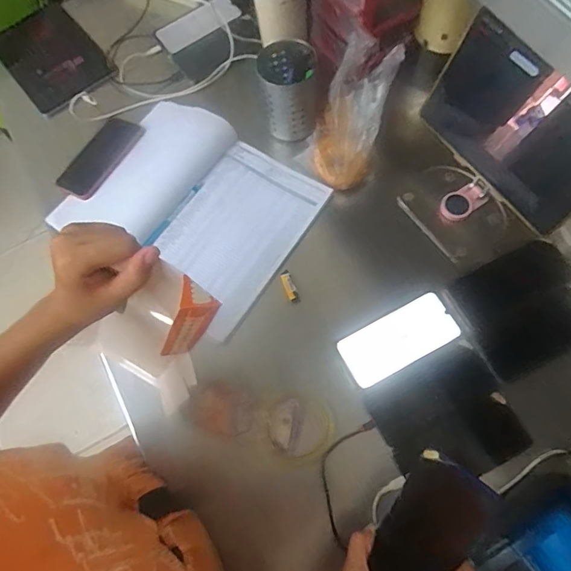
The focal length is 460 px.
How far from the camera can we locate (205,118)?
766 millimetres

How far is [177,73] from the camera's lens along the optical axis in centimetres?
84.7

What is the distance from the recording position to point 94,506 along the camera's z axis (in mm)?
299

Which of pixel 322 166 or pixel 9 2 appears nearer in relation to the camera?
pixel 322 166

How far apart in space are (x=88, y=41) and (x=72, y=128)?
0.85m

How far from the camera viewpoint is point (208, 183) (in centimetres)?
74.5

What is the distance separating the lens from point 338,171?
70.3 cm

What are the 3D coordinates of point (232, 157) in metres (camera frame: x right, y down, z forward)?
(-0.089, -0.212, 0.759)

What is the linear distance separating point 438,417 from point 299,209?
0.36 m

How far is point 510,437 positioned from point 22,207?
1.71 metres

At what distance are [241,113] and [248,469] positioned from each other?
67.4 centimetres

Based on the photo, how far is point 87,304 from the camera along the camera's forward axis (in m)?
0.37

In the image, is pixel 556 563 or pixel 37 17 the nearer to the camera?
pixel 556 563

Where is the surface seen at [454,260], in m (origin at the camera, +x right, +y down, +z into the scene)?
(0.250, -0.037, 0.676)

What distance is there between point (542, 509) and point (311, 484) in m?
0.27

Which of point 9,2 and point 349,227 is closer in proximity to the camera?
point 349,227

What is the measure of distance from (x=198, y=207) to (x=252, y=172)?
0.11m

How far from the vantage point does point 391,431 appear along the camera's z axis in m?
0.60

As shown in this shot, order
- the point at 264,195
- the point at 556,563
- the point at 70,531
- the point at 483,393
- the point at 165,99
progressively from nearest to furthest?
the point at 70,531 → the point at 556,563 → the point at 483,393 → the point at 264,195 → the point at 165,99

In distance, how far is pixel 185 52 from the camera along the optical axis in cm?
88.1

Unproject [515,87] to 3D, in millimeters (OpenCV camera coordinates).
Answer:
(311, -269, 619)

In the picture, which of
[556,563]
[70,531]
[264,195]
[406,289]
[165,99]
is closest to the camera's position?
[70,531]

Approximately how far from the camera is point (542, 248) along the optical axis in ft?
2.15
